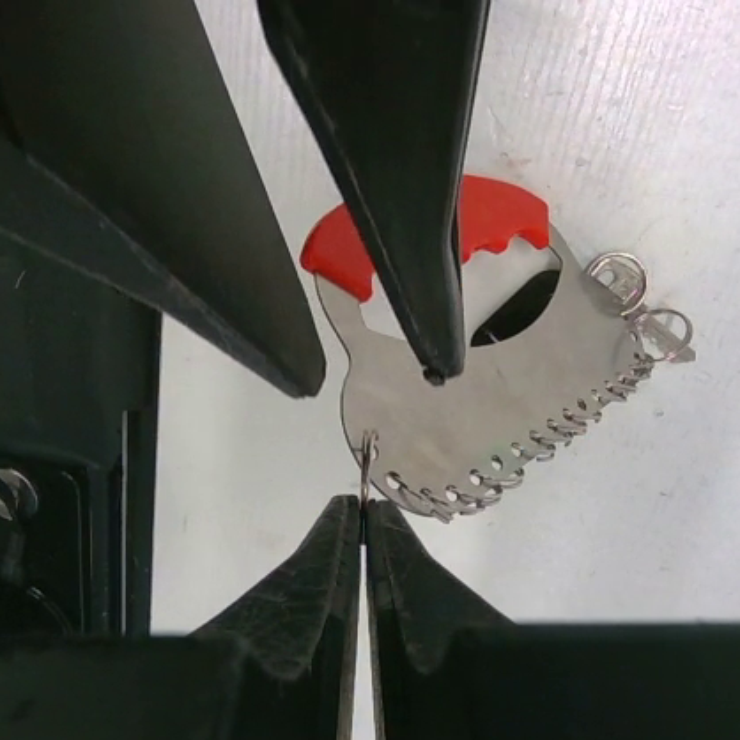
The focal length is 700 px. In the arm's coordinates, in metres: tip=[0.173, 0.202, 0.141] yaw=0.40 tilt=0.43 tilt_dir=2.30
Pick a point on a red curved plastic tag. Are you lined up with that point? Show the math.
Red curved plastic tag: at (498, 211)
Where the gripper would land: (372, 471)
Gap right in the picture ≈ 0.027 m
Gap up in the picture ≈ 0.043 m
Picture right, in the arm's axes = (cos(yaw), sin(yaw)) = (cos(0.40), sin(0.40)) = (0.921, 0.389)
Picture up, in the arm's axes = (-sin(yaw), cos(yaw)) = (-0.389, 0.921)
Move = gap right × picture right + gap up × picture up = 0.027 × (0.921, 0.389) + 0.043 × (-0.389, 0.921) = (0.008, 0.050) m
Target = tip + move = (0.173, 0.202) + (0.008, 0.050) = (0.181, 0.252) m
Distance to move = √(0.008² + 0.050²) = 0.051 m
Lined up (within 0.02 m)? 0.051 ≥ 0.02, so no
